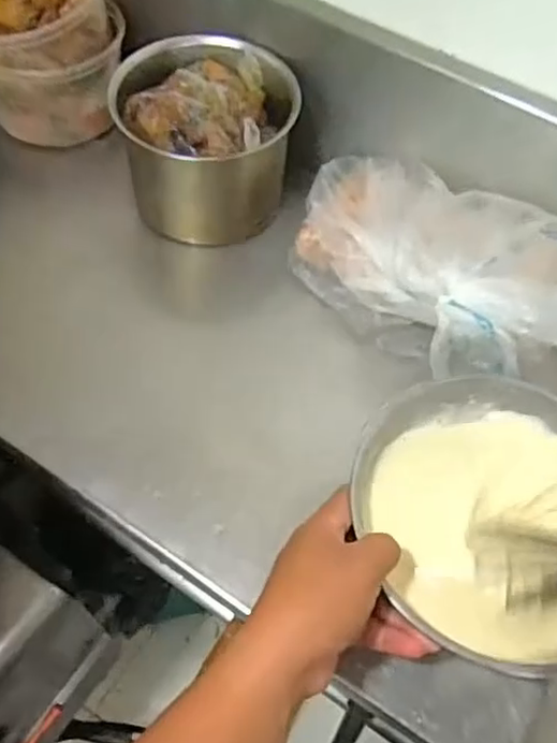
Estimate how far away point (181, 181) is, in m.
0.538
